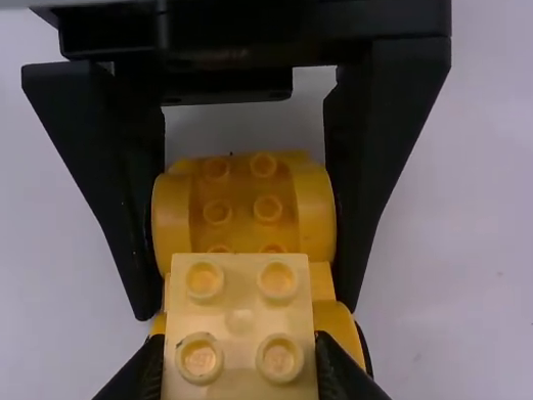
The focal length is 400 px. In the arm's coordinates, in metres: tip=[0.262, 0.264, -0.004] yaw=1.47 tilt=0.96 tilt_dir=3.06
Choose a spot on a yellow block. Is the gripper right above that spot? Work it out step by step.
Yellow block: at (239, 388)
Where the gripper would land: (240, 355)
Offset right in the picture ≈ 0.001 m
Offset up in the picture ≈ -0.008 m
Picture right, in the arm's axes = (cos(yaw), sin(yaw)) = (cos(1.47), sin(1.47)) = (0.101, 0.995)
Picture up, in the arm's axes = (-sin(yaw), cos(yaw)) = (-0.995, 0.101)
Move = offset right × picture right + offset up × picture up = 0.001 × (0.101, 0.995) + (-0.008) × (-0.995, 0.101) = (0.008, 0.000) m
Goal = tip + move = (0.262, 0.264) + (0.008, 0.000) = (0.270, 0.264) m
Distance to move = √(0.008² + 0.000²) = 0.008 m
Lined up (within 0.02 m)? 0.008 < 0.02, so yes
